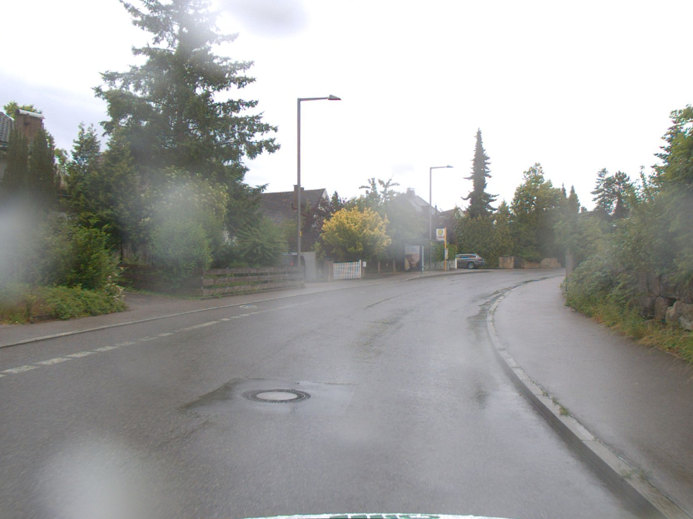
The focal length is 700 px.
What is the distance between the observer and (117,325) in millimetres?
14036

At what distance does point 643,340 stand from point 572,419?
5.64m

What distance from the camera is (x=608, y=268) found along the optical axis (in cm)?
1554

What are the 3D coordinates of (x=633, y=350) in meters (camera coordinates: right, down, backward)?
(4.27, 1.29, -10.39)

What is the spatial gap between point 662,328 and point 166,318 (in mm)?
10159

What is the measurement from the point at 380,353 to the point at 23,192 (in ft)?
57.5

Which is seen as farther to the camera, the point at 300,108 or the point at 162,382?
the point at 300,108

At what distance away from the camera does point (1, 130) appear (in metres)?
30.8

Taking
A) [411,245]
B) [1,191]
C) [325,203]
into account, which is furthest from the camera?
[325,203]

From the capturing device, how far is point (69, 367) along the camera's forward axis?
29.6 ft

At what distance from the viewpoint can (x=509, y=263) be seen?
72.6 metres

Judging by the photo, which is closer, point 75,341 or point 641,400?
point 641,400

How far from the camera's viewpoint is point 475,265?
225 ft

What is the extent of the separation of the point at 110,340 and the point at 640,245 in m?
9.59

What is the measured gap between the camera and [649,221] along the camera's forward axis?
40.7ft

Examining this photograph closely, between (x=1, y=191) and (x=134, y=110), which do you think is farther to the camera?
(x=134, y=110)

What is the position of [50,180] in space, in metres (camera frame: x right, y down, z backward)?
(-11.41, -2.90, -27.00)

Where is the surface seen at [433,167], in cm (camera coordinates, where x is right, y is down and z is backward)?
(709, -717, -5706)

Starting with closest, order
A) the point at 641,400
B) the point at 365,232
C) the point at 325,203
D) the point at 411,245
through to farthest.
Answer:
the point at 641,400, the point at 365,232, the point at 411,245, the point at 325,203

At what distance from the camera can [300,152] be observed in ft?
103

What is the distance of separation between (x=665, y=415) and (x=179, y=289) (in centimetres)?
1785

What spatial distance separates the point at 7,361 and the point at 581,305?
1370 cm

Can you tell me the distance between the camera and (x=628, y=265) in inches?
574
